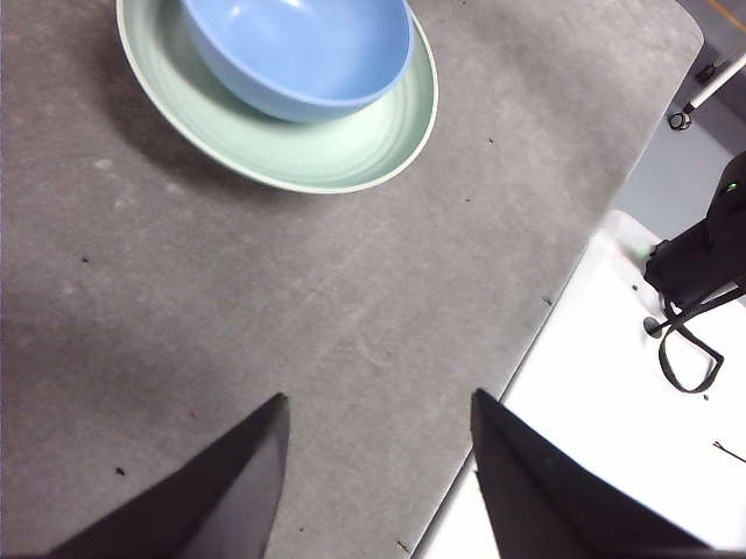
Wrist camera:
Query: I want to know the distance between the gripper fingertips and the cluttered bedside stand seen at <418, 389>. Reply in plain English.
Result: I can't spot any cluttered bedside stand.
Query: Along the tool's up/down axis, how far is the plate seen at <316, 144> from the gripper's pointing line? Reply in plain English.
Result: I'd say 0.027m up.
